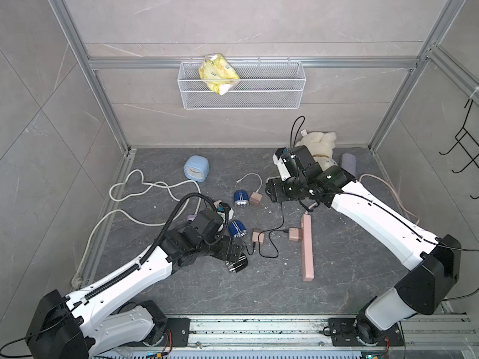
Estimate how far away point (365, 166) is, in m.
1.164
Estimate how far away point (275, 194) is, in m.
0.703
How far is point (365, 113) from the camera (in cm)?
112.8
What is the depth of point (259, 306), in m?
0.801
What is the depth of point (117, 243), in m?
0.935
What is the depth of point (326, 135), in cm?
112.5
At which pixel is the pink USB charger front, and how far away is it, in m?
(255, 197), 1.025 m
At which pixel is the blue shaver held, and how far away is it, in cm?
(241, 198), 101.3 cm
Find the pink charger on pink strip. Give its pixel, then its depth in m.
(295, 234), 0.927 m
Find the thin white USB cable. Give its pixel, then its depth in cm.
(239, 180), 109.2 cm
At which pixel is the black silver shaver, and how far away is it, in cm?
(242, 261), 85.8 cm
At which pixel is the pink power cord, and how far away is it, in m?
(364, 174), 1.096 m
